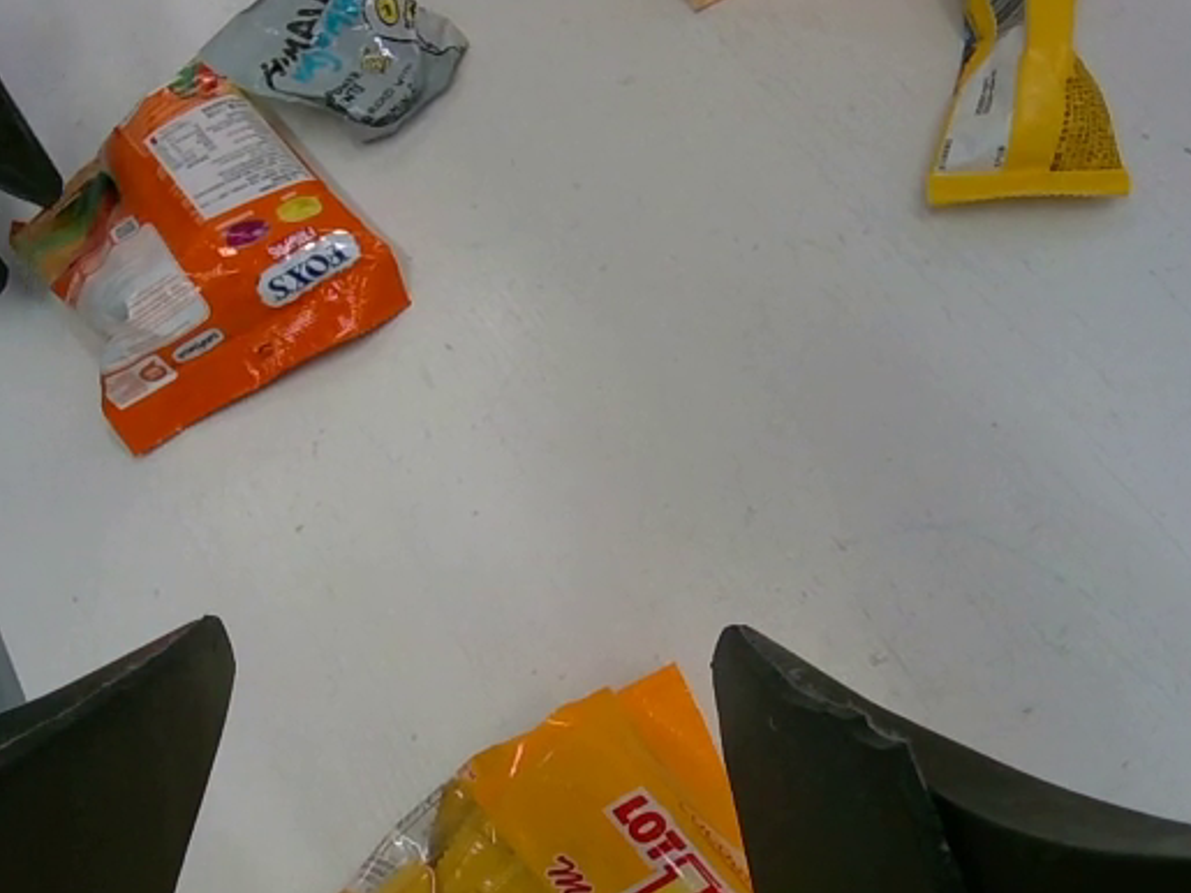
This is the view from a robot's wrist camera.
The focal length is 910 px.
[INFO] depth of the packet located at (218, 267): 36.0 centimetres
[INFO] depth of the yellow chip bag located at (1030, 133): 31.4 centimetres
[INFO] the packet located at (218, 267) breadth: 11.4 centimetres
